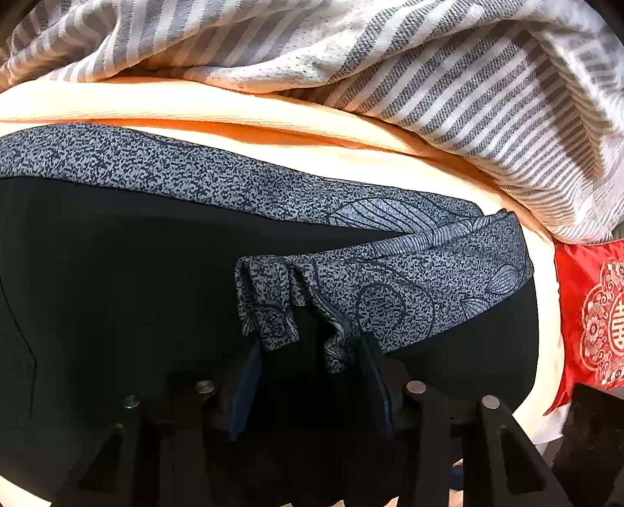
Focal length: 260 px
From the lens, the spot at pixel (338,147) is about 0.175 meters away.
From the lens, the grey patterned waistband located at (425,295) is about 0.145 meters away.
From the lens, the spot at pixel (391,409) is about 0.066 meters away.
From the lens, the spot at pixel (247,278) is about 0.124 meters away.
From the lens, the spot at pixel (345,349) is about 0.122 meters away.
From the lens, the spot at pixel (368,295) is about 0.136 meters away.
